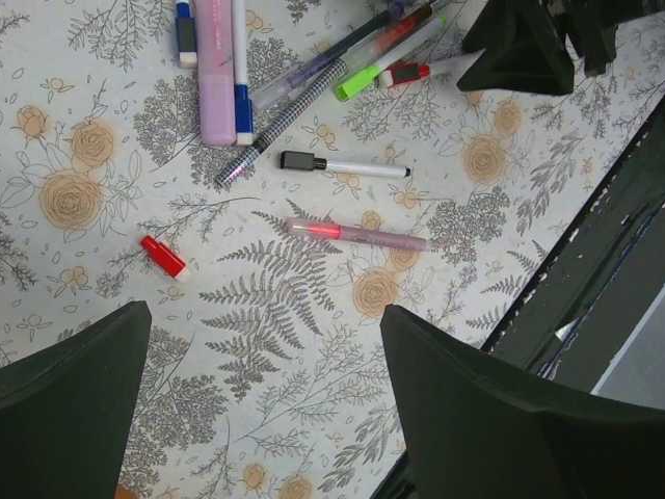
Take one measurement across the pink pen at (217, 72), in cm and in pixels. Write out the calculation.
Real size ≈ 2.3 cm
Edges: (198, 73), (233, 72)
Size in pixels = √((233 − 198)² + (73 − 72)²) = 35 px
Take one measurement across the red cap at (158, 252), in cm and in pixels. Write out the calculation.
Real size ≈ 3.9 cm
Edges: (143, 239), (186, 277)
Size in pixels = √((186 − 143)² + (277 − 239)²) = 57 px
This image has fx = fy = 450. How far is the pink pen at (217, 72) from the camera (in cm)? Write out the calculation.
Depth = focal length × real size / size in pixels = 450 × 2.3 / 35 = 29.6 cm
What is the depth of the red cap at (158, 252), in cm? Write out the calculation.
Depth = focal length × real size / size in pixels = 450 × 3.9 / 57 = 30.8 cm
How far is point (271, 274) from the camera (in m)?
0.339
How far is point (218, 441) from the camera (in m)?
0.342
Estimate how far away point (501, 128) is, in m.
0.376
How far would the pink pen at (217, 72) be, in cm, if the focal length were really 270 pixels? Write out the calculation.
Depth = focal length × real size / size in pixels = 270 × 2.3 / 35 = 17.7 cm
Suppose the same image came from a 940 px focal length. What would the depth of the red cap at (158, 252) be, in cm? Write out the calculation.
Depth = focal length × real size / size in pixels = 940 × 3.9 / 57 = 64.3 cm
